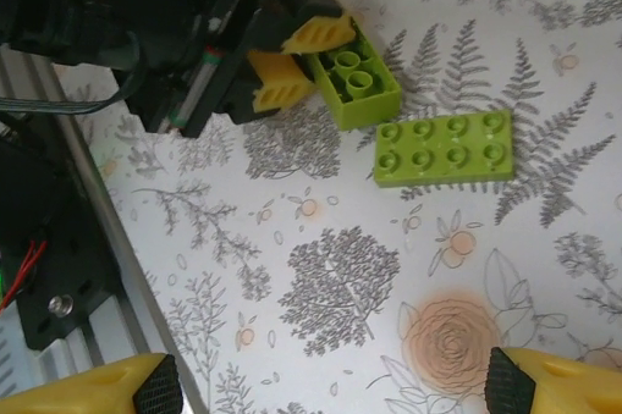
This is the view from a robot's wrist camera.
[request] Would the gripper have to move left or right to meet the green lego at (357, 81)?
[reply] Hmm, right.
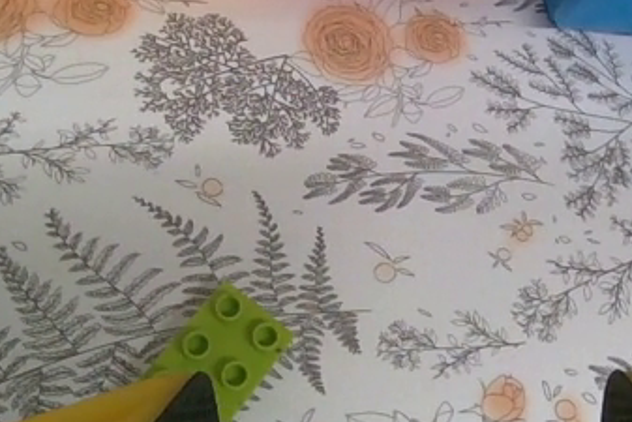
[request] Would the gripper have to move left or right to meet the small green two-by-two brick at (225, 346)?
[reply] Hmm, left.
